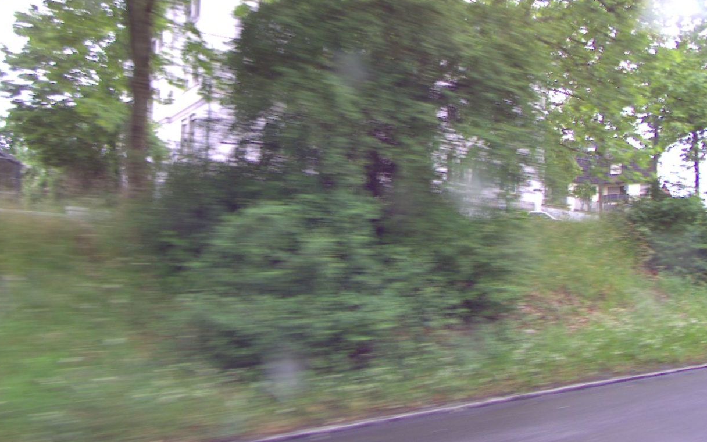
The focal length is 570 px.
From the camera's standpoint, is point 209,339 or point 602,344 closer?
point 209,339

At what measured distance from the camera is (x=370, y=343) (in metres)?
6.99

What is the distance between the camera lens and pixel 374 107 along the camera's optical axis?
7726 millimetres

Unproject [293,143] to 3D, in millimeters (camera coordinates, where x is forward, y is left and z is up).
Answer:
(7605, 805, 987)

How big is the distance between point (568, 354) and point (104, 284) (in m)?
6.38

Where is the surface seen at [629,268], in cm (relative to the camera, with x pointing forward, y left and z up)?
(1459, -663, -113)

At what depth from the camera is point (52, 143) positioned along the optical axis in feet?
68.4

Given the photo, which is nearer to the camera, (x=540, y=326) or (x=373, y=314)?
(x=373, y=314)

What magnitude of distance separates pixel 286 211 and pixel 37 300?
10.1 feet

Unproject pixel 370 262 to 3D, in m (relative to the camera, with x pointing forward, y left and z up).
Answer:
(7.47, -0.20, -0.51)

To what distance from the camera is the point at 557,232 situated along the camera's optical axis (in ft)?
48.0

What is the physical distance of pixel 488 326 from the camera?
323 inches

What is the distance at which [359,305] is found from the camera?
6589 mm

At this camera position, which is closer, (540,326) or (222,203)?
(222,203)

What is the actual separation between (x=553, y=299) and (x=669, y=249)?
5.78m

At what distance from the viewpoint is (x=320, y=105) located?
7.41 m

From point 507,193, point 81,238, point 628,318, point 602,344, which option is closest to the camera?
point 507,193

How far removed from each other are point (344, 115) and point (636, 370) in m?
5.56

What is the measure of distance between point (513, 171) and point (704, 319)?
17.8 feet

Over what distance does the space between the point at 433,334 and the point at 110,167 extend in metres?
19.7

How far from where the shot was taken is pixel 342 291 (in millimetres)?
7457

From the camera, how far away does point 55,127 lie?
23693mm

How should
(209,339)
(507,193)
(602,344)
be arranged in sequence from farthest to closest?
(602,344) → (507,193) → (209,339)
